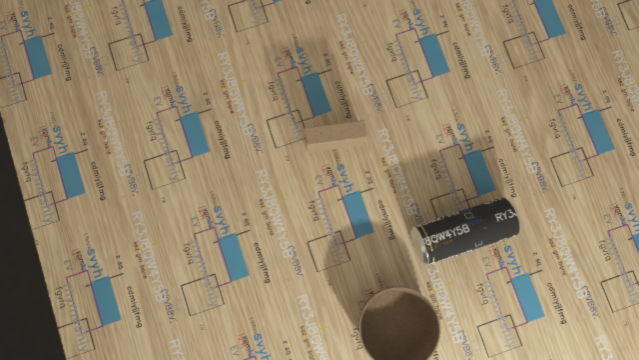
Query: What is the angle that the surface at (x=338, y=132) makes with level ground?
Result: 0°
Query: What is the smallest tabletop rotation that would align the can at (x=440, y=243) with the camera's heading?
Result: 70°
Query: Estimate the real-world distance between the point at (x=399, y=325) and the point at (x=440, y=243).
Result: 0.128 metres
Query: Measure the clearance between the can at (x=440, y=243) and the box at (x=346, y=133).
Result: 0.130 metres
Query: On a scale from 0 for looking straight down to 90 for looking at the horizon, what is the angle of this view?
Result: 7°
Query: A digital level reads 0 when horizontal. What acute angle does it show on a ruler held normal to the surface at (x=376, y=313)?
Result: 90°
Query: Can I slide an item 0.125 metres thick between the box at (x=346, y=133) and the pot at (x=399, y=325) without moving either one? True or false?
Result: true
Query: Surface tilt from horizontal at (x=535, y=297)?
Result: 0°
